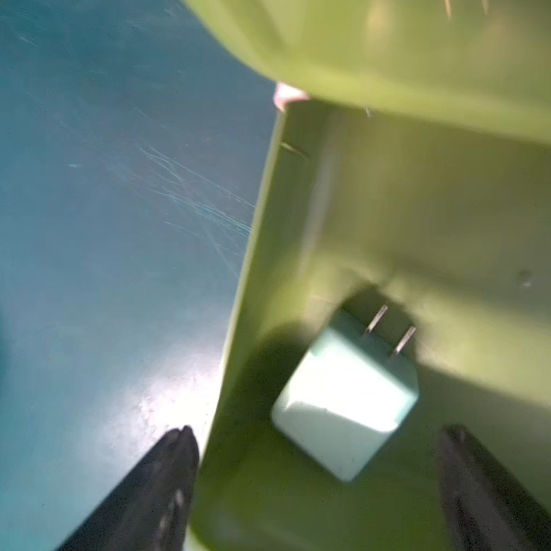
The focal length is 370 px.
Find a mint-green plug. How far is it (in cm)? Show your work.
Location: (344, 395)
Opposite edges: (308, 350), (401, 423)
Size in pixels = √((401 - 308)² + (423 - 350)²) = 118 px
Real size ≈ 4.5 cm
Distance = focal length · real size / size in pixels = 370 · 4.5 / 118 = 14.1 cm
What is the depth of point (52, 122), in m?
0.27
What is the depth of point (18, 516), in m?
0.27
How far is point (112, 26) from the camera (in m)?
0.26
